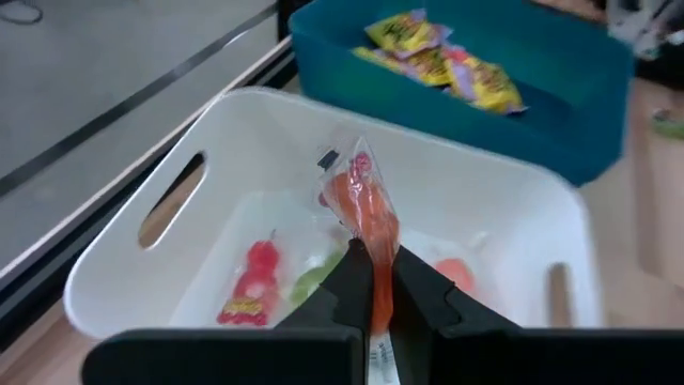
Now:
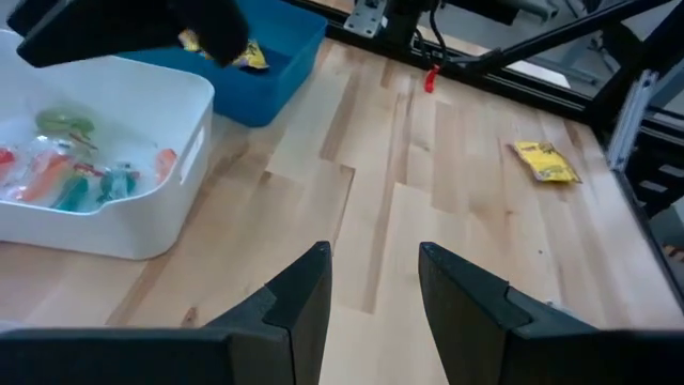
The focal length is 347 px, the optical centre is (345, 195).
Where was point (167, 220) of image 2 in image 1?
out of view
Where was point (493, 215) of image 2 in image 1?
out of view
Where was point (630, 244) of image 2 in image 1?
out of view
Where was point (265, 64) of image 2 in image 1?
[523, 104]
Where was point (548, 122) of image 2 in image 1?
out of view
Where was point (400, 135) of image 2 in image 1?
out of view
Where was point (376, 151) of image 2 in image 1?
out of view
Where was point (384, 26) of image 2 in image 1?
[668, 40]
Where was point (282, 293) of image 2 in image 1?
on the gripper
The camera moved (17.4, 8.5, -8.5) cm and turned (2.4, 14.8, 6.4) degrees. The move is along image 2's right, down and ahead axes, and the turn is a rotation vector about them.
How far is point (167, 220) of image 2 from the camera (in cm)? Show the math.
In image 1: out of view, so can't triangulate
Estimated depth ~ 24.2 cm
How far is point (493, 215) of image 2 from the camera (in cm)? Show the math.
In image 1: out of view, so can't triangulate
Estimated depth ~ 38.0 cm
